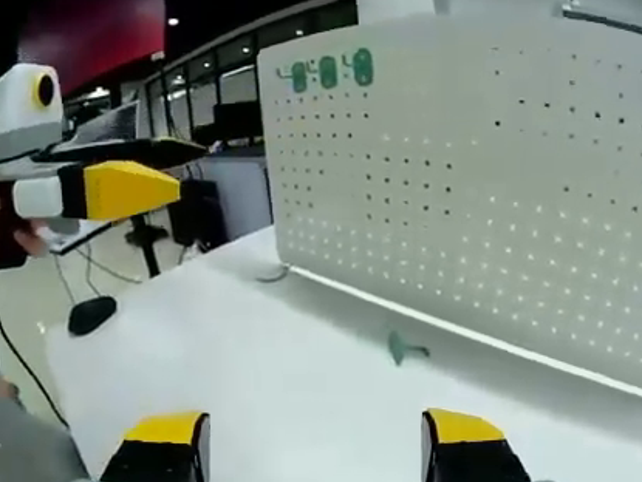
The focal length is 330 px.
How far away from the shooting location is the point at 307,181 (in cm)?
46.9

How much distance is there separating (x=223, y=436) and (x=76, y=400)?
0.676 ft

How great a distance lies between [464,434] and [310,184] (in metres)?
0.418

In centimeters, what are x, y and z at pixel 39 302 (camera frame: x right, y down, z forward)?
(-241.2, 47.4, 199.3)

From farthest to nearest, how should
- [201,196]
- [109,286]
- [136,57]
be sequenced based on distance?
[201,196] > [109,286] > [136,57]

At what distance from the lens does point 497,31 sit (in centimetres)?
23.2

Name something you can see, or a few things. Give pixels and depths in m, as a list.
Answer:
- hook [401, 345]: 0.352 m
- plate [526, 190]: 0.274 m

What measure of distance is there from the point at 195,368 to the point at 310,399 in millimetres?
145

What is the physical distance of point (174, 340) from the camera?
39.6 centimetres

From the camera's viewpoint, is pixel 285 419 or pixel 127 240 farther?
pixel 127 240

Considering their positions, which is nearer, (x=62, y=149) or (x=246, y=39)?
(x=62, y=149)

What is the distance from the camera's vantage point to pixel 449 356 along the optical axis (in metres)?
0.343

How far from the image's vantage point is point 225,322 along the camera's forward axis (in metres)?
0.434

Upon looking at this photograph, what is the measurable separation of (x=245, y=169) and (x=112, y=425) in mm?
2279

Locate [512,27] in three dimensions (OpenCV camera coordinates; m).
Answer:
(0.180, -0.206, 0.220)

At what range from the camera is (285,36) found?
373.6 cm

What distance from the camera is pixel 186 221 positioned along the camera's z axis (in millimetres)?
2637

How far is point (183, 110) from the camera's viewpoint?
5.015 m
